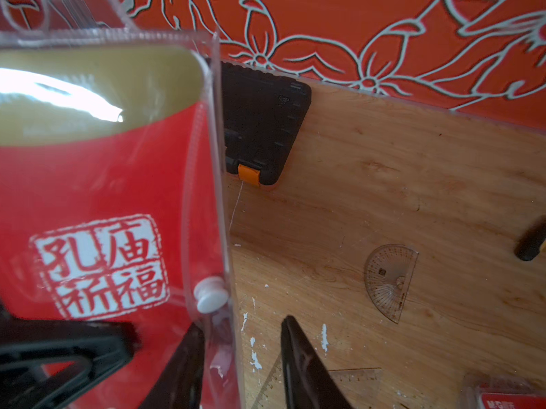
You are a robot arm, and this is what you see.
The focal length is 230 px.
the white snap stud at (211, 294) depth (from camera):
9 centimetres
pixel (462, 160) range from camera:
42 centimetres
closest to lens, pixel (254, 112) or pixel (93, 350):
pixel (93, 350)
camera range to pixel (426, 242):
36 centimetres
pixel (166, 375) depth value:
6 centimetres
